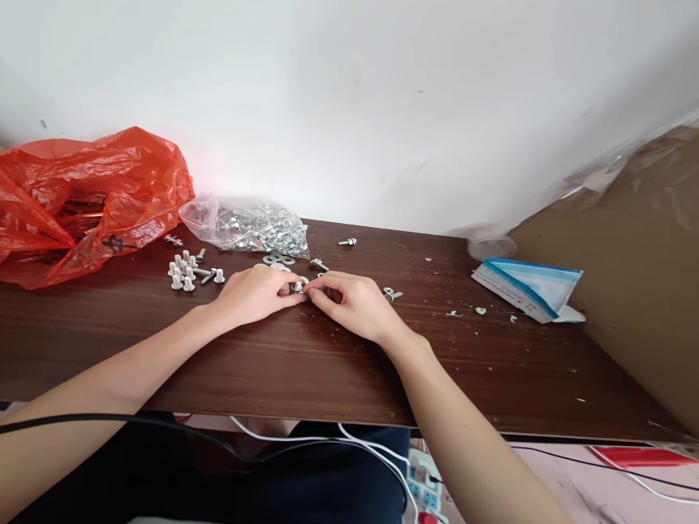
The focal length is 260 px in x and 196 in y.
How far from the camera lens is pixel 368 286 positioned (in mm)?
289

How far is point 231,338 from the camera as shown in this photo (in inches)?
9.99

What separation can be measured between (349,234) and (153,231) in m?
0.330

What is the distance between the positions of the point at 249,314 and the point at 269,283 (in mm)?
47

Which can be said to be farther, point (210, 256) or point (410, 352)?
point (210, 256)

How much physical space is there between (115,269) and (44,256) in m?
0.086

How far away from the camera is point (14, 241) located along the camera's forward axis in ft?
0.603

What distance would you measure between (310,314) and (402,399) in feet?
0.441

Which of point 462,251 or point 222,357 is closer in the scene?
point 222,357

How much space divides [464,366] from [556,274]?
22.7cm

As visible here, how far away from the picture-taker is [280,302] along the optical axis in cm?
27.9

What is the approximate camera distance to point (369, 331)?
277mm

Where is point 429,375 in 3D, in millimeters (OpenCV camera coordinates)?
(65, 133, 264)

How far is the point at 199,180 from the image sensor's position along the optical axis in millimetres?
383

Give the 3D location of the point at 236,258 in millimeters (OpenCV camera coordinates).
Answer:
(-166, -6, 355)

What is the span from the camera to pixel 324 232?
0.472 m

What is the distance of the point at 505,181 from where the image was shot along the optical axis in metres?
0.519

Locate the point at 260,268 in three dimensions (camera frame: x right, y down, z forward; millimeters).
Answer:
(-96, 11, 269)

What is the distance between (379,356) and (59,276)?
37.6 centimetres

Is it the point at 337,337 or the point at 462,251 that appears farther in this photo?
the point at 462,251

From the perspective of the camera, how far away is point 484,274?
19.39 inches
